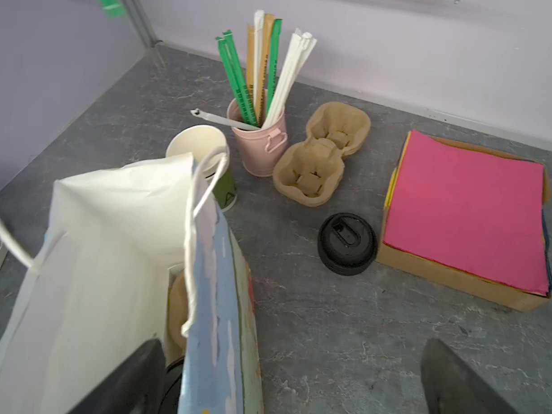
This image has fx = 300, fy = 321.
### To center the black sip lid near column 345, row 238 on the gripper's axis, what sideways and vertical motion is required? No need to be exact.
right: 9 cm and down: 18 cm

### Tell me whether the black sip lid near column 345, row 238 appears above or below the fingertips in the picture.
above

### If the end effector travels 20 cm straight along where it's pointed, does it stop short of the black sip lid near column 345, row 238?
yes

